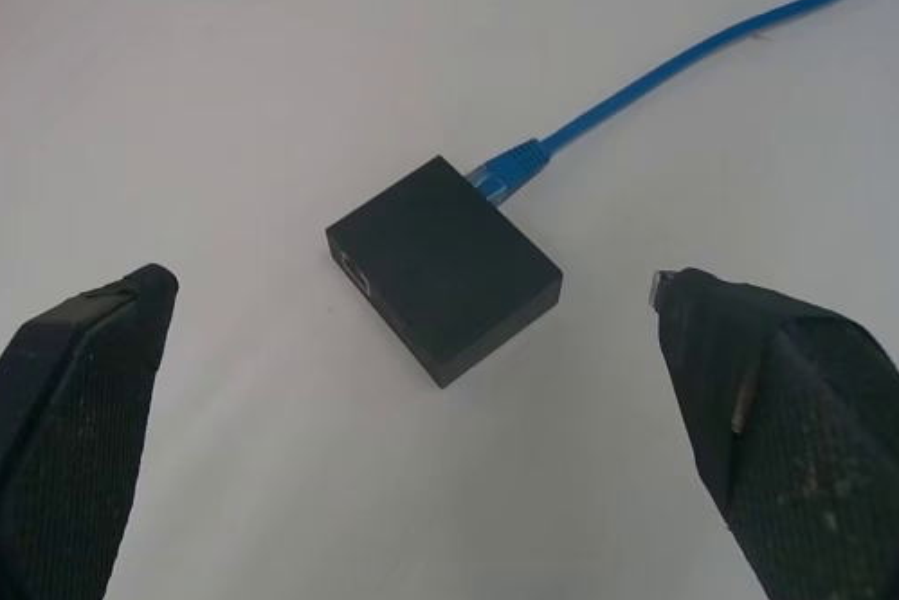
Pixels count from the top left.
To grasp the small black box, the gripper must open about 0.053 m.
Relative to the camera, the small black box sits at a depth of 0.192 m.
